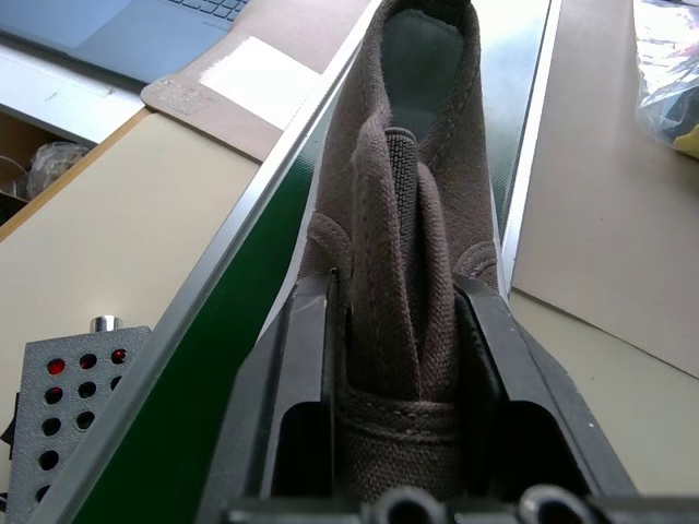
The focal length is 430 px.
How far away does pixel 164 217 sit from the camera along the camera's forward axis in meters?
0.205

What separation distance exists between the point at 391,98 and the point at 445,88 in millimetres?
17

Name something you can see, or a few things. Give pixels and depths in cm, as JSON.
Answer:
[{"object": "shoe", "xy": [409, 207], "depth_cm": 8.1}]

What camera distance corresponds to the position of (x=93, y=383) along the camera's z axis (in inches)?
5.41

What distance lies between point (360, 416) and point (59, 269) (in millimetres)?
172

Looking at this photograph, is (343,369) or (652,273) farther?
(652,273)

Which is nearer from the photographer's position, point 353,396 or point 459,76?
point 353,396

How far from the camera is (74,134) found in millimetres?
326

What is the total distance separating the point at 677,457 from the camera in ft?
0.619

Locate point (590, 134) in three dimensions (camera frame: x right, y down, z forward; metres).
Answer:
(0.170, -0.090, 0.300)

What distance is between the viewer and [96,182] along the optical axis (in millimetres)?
211

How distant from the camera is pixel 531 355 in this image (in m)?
0.066

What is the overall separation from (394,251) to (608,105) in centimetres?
33.3

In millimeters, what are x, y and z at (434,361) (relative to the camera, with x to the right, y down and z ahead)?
(14, 16, 71)

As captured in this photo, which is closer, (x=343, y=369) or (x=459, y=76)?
(x=343, y=369)

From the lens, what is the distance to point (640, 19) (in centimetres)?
37.7

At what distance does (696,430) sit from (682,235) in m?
0.125

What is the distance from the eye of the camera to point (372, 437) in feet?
0.222
